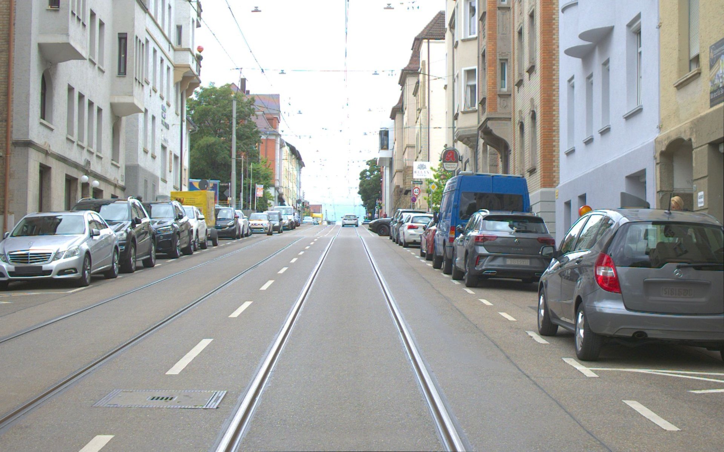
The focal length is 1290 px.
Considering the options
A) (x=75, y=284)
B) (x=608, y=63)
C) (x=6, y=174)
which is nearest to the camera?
(x=75, y=284)

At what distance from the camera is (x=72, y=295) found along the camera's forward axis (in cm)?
2191

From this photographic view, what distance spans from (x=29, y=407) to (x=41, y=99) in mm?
28742

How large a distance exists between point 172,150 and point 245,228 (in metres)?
5.92

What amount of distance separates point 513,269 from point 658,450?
16.6 meters

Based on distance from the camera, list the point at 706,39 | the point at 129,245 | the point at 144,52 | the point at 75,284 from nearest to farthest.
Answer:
the point at 706,39 < the point at 75,284 < the point at 129,245 < the point at 144,52

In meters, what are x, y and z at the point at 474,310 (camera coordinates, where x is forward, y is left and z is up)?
(19.27, -1.72, -1.33)

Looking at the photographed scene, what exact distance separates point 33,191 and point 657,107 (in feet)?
62.9

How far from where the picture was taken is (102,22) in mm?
45818

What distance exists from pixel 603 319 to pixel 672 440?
4.18 meters

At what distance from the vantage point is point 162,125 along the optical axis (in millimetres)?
59925

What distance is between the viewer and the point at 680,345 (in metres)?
13.1

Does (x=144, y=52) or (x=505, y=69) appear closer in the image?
(x=505, y=69)

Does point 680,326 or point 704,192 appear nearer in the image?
point 680,326

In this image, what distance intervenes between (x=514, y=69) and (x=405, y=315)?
29467 mm

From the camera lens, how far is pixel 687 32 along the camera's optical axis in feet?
76.6

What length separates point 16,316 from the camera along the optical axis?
17.7 metres

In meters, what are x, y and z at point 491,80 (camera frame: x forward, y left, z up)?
(57.66, -5.86, 6.27)

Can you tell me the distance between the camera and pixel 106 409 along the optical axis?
376 inches

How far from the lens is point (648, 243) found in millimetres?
13064

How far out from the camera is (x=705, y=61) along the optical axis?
22892 millimetres

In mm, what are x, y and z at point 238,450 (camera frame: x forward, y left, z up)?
(8177, 769, -1439)

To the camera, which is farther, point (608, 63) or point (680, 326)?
point (608, 63)
